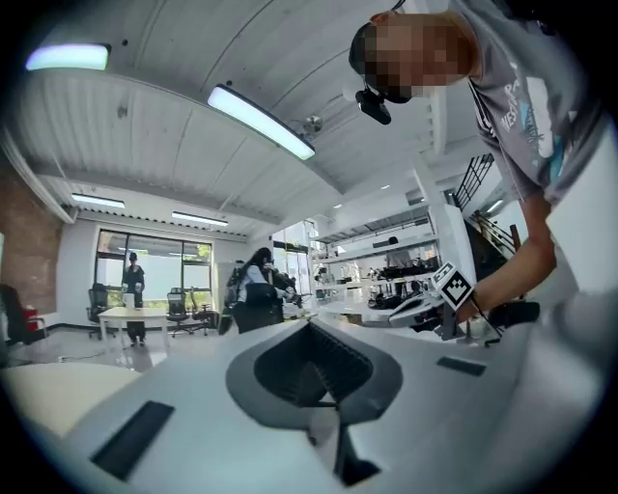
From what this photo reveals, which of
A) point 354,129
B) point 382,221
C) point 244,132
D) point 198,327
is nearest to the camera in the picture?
point 244,132

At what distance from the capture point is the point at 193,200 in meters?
2.34

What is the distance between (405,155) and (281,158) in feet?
6.80

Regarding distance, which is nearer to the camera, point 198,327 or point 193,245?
point 198,327

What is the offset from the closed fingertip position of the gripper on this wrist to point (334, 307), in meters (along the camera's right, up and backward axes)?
(0.401, -0.950, -2.197)

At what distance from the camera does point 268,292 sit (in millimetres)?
1218

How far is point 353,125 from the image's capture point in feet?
4.90

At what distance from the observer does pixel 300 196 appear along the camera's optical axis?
10.126 feet

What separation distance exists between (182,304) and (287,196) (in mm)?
3980

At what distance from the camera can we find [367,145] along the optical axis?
71.59 inches

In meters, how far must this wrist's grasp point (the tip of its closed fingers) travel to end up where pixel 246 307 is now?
1.08

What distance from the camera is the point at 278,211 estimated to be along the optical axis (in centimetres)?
366.7

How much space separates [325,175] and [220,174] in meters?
1.78

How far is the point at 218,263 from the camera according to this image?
3.98 m

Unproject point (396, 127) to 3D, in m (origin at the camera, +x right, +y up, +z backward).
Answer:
(1.176, 1.635, -1.474)

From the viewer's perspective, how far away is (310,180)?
101.99 inches

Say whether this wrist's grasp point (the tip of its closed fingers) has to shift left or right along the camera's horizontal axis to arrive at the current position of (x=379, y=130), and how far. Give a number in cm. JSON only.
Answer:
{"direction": "right", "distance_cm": 92.7}

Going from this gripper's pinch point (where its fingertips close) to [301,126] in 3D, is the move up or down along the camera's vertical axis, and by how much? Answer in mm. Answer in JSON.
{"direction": "up", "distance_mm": 1528}

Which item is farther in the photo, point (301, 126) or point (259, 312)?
point (301, 126)

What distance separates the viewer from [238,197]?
9.102 ft

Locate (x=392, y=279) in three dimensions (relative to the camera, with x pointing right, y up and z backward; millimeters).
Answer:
(1043, -406, -1677)

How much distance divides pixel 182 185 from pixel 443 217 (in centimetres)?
427.0

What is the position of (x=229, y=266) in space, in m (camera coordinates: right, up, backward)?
(-2.544, -0.614, -4.222)

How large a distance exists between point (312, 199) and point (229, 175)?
182.3 centimetres

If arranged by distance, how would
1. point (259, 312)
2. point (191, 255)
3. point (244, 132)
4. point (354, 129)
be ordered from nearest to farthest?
point (259, 312) → point (244, 132) → point (354, 129) → point (191, 255)

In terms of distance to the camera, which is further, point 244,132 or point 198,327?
point 198,327

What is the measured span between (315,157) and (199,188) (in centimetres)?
216.5
